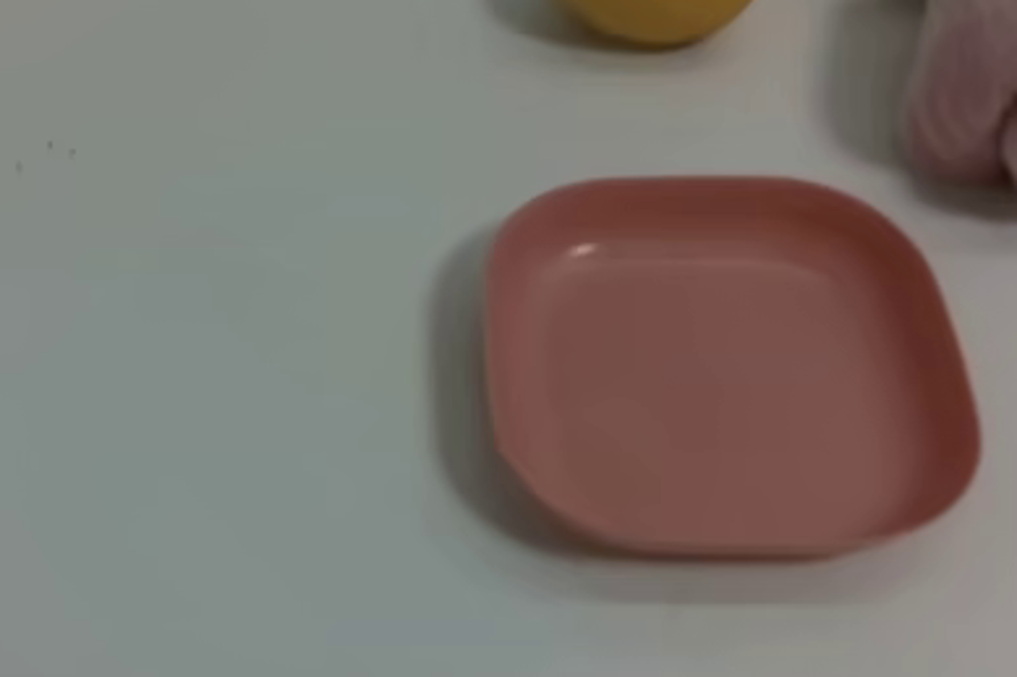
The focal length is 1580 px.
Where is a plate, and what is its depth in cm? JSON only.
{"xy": [722, 367], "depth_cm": 46.5}
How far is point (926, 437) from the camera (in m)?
0.45
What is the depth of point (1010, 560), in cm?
42.7
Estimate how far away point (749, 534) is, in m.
0.43
